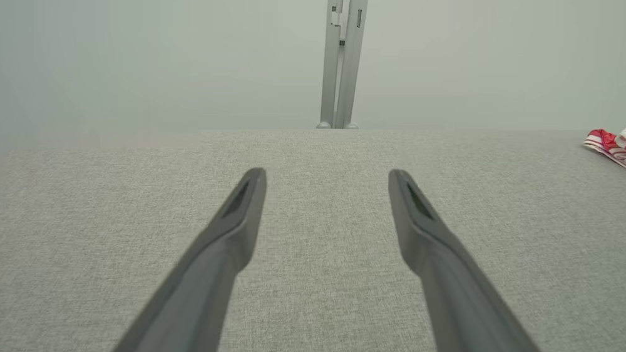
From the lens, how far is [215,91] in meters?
0.692

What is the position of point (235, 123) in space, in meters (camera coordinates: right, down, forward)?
(-0.189, -0.129, 0.741)

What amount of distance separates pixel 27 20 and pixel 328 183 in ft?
2.300

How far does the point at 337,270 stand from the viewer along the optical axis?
8.95 inches

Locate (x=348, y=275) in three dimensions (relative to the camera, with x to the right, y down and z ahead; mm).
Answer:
(26, 72, 224)

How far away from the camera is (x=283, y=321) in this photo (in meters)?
0.196

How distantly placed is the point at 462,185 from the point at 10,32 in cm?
85.4

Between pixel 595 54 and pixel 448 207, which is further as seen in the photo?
pixel 595 54

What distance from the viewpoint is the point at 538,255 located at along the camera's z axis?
9.78 inches

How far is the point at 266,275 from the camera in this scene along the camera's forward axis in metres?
0.221

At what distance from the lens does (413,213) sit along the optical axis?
87 millimetres

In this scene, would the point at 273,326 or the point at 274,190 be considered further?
the point at 274,190

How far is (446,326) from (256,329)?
0.504 ft

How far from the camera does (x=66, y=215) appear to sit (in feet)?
0.857

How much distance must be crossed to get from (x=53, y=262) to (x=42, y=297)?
0.099ft

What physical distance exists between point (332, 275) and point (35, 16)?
0.755m

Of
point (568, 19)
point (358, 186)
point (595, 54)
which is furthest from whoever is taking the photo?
point (595, 54)

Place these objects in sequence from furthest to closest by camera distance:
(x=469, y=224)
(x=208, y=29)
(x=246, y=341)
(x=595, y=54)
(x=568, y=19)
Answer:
(x=595, y=54) → (x=568, y=19) → (x=208, y=29) → (x=469, y=224) → (x=246, y=341)

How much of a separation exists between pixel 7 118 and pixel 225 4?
566 millimetres

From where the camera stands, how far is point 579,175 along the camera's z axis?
1.190 ft

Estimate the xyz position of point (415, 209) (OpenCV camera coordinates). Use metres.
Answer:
(0.030, 0.010, 0.088)

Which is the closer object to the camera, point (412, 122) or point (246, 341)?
point (246, 341)

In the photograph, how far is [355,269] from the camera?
22.9cm
